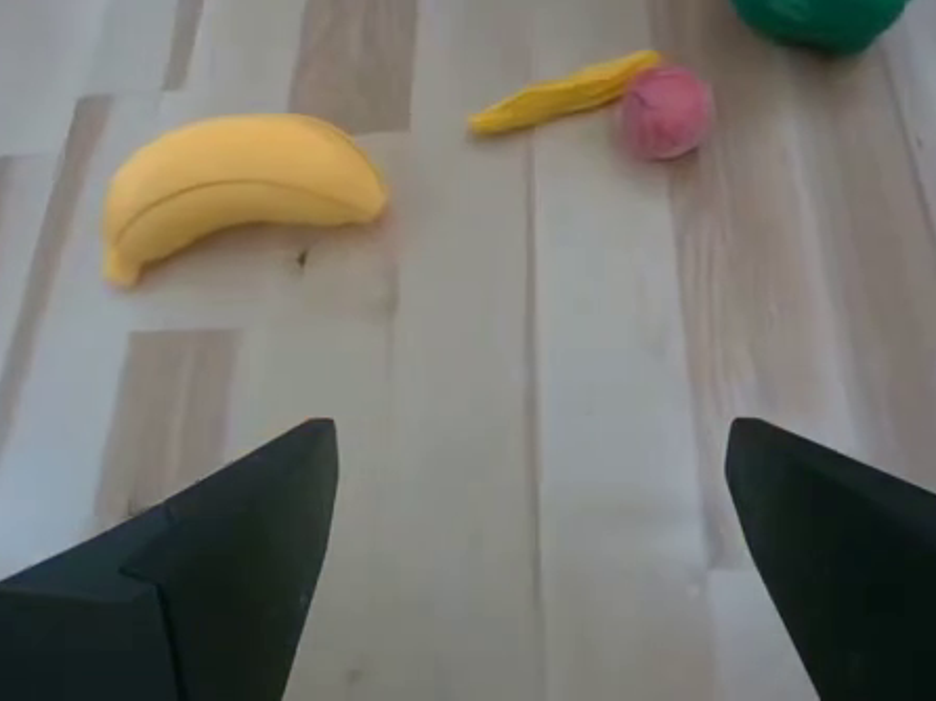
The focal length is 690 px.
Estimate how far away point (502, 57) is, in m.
0.249
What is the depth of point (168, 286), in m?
0.229
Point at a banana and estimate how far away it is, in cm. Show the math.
Pixel: (238, 168)
Opposite edges: (103, 220), (360, 150)
Span in the image = √((360 − 103)² + (220 − 150)²) = 266 px
Physical span ≈ 8.4 cm
Distance = focal length × physical span ÷ span in the image = 690 × 8.4 ÷ 266 = 21.8 cm
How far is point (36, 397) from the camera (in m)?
0.220
